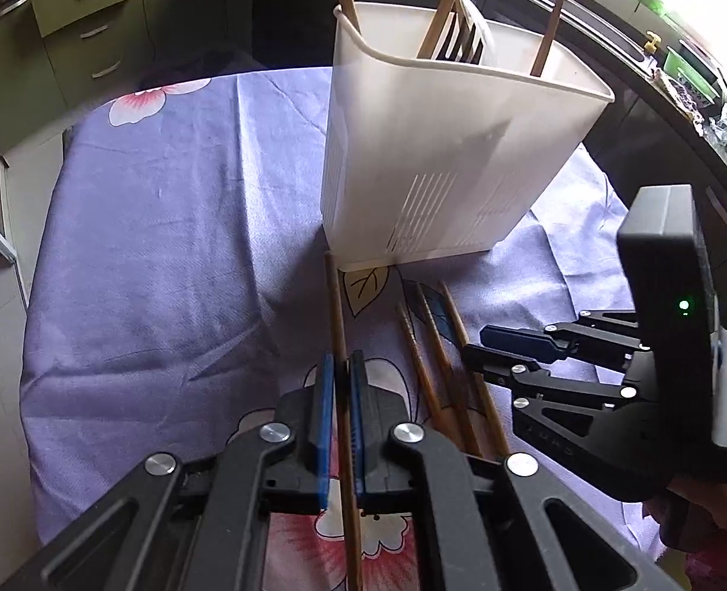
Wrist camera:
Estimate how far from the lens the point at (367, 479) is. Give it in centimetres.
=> Depth: 7 cm.
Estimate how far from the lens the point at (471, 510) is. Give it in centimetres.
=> Depth: 6 cm.
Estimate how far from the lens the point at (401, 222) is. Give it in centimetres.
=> Depth: 20 cm.
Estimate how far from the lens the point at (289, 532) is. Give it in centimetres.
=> Depth: 17 cm.
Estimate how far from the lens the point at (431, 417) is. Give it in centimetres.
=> Depth: 21 cm.
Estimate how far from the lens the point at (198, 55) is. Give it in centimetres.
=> Depth: 141 cm.
